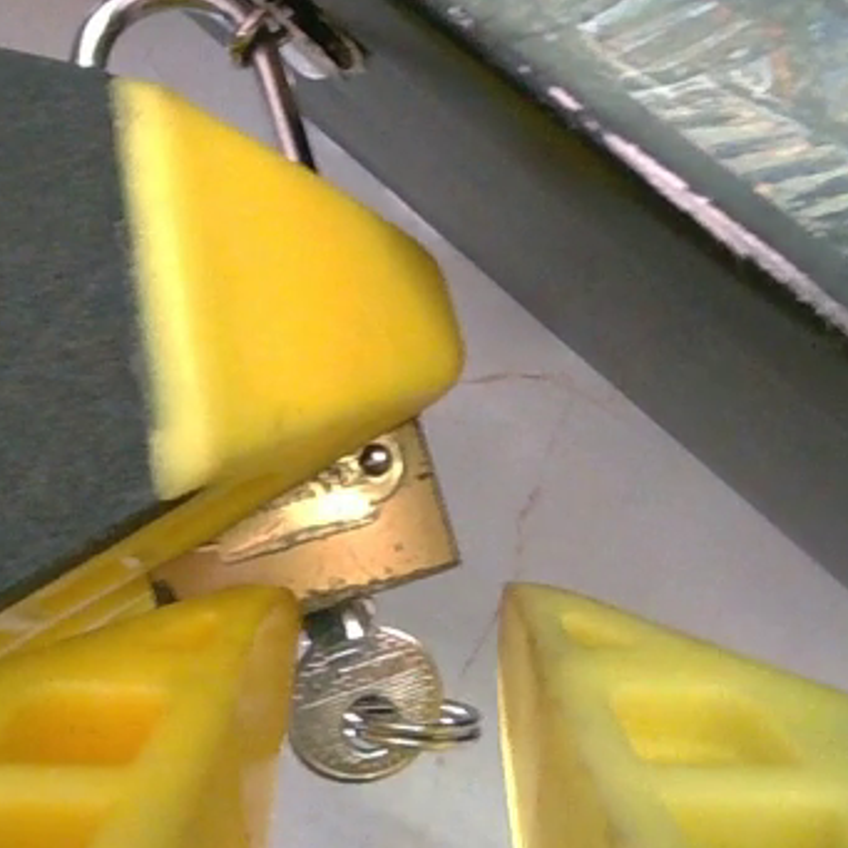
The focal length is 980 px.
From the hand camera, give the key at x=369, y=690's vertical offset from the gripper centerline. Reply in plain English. Nudge it 0.5 in down.
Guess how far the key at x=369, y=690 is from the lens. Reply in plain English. Estimated at 4.1 in.
